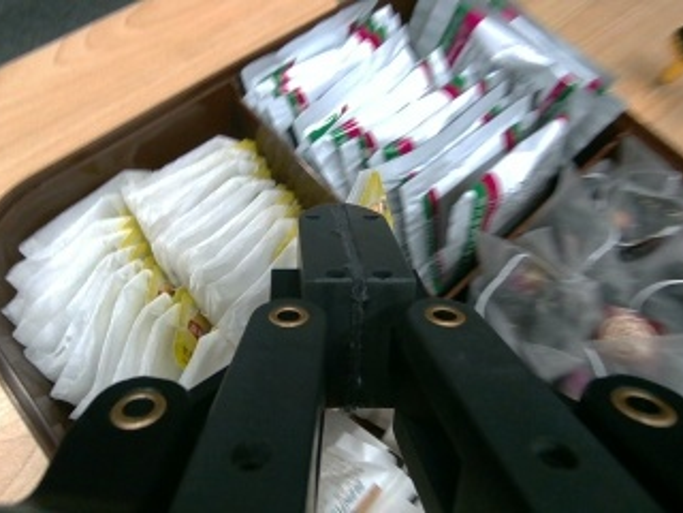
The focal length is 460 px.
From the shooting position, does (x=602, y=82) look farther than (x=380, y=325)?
Yes

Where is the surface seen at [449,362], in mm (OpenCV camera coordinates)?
(16, 15, 69)

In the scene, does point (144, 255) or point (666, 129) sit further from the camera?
point (666, 129)

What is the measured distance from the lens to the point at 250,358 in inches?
2.70

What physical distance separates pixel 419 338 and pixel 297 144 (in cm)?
13.4

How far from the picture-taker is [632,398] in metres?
0.065

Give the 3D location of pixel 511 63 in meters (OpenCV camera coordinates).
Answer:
(0.073, -0.083, 0.205)

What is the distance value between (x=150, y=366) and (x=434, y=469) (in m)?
0.120

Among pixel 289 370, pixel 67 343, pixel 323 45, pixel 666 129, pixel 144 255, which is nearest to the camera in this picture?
pixel 289 370

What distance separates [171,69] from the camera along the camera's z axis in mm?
262

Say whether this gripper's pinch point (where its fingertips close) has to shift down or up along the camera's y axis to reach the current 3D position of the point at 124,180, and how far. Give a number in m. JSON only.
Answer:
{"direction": "up", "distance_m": 0.033}

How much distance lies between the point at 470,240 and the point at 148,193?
130 millimetres

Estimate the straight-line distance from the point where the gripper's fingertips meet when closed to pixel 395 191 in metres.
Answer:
0.080

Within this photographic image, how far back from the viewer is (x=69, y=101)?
0.242m

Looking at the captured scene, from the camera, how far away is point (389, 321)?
0.300 ft

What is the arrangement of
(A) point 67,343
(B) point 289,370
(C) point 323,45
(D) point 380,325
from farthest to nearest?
(C) point 323,45 → (A) point 67,343 → (D) point 380,325 → (B) point 289,370

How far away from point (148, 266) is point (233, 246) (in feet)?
0.116

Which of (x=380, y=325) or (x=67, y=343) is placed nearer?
(x=380, y=325)

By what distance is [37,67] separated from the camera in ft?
0.810

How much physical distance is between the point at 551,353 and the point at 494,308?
2.4cm

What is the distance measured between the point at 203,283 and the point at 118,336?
36 mm

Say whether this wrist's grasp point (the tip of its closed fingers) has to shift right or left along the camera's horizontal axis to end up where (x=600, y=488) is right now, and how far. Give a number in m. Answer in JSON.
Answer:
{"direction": "right", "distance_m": 0.026}

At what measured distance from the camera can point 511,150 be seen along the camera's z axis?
0.189 metres

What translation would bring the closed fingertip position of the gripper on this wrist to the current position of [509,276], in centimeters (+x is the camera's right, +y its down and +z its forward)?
(5.6, 0.5, 5.1)

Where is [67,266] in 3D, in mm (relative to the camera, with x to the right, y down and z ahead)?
(-102, 4, 165)

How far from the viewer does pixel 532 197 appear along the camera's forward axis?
0.656 ft

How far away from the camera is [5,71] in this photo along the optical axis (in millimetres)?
242
